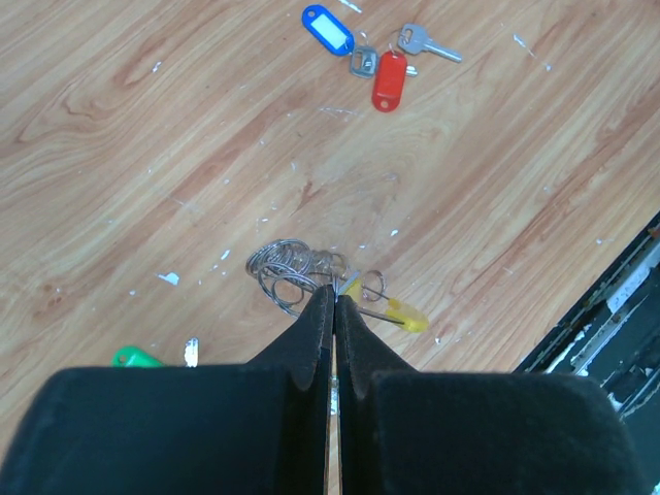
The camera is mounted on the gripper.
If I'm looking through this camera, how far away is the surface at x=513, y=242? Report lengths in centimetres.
31.0

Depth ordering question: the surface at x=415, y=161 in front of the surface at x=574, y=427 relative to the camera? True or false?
false

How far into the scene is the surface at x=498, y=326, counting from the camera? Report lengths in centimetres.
30.3

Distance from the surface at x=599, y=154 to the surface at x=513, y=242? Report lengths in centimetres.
10.6

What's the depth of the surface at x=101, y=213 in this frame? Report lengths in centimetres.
28.9

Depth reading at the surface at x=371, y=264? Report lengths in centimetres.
30.0

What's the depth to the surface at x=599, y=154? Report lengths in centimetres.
32.2

